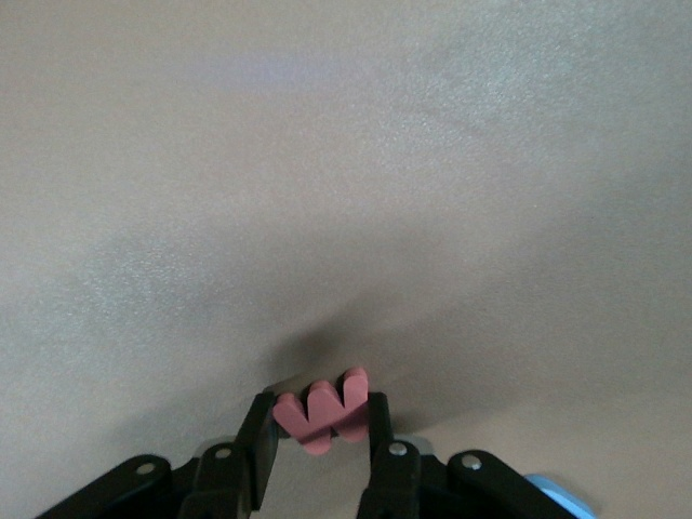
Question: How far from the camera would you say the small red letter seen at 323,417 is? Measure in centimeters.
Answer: 14.9 centimeters

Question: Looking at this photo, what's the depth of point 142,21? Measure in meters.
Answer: 0.138 meters

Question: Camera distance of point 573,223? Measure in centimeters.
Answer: 14.3 centimeters

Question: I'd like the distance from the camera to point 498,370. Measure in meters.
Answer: 0.153 meters

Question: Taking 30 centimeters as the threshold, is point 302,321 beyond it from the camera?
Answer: No

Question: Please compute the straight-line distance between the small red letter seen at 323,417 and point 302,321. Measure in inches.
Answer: 1.4 inches

